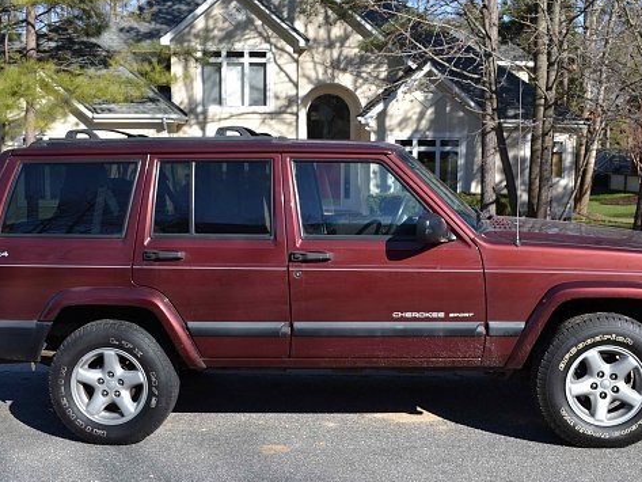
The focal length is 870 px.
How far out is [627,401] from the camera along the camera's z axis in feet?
17.6

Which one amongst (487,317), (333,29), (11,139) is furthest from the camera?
(333,29)

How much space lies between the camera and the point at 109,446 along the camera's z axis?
18.1 feet

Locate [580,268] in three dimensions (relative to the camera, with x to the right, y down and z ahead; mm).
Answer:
(1582, 166, 5324)

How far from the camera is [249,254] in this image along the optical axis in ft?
17.9

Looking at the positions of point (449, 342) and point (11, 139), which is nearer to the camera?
point (449, 342)

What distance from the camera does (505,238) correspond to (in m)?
5.51

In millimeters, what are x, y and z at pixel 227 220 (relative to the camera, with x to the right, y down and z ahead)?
(-599, -130, 5582)

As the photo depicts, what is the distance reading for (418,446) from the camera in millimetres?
5427

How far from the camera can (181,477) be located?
16.2 ft

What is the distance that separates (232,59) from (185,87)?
1580 mm

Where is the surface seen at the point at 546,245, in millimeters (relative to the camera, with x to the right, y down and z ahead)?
(1398, 25, 5413)

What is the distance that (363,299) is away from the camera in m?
5.38

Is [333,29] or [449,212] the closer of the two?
[449,212]

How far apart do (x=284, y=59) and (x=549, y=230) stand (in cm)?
1989

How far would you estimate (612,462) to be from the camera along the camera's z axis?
202 inches

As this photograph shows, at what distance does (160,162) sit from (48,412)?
6.67 feet

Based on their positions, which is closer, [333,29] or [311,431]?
[311,431]

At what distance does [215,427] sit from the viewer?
5.87 metres

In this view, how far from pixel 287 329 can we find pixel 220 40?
20.4m

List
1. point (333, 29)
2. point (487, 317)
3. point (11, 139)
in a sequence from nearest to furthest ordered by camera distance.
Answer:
point (487, 317) < point (11, 139) < point (333, 29)

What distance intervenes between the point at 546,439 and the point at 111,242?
119 inches

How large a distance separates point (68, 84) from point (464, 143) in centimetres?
1236
